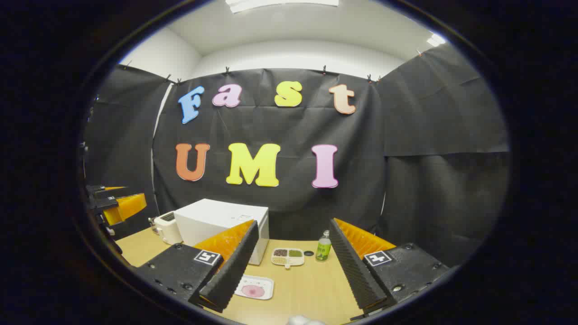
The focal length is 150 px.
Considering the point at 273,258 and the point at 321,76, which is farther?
the point at 321,76

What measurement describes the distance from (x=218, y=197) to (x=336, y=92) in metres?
1.21

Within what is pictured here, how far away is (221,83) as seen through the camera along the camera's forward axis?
0.86 m

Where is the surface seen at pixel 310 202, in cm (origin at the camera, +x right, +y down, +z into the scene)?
(12.3, 26.6, 90.4)

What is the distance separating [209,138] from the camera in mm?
865

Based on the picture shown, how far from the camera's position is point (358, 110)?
0.88m

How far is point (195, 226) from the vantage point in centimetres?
46.8

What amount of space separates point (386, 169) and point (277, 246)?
0.90 meters

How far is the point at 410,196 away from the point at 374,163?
14.60 inches

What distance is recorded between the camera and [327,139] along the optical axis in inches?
35.90

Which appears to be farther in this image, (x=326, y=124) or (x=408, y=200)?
(x=326, y=124)

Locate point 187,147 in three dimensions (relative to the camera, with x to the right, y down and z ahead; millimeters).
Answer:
(-773, -156, 856)

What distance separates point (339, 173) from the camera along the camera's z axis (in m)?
0.89

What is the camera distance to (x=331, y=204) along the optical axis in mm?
897

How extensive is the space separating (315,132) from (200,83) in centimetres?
103.7

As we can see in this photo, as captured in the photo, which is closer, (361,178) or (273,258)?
(273,258)

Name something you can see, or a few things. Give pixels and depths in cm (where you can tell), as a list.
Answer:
- small green bottle (323, 247): 52.3 cm
- microwave (166, 228)

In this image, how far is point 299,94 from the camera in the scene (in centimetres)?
90.7
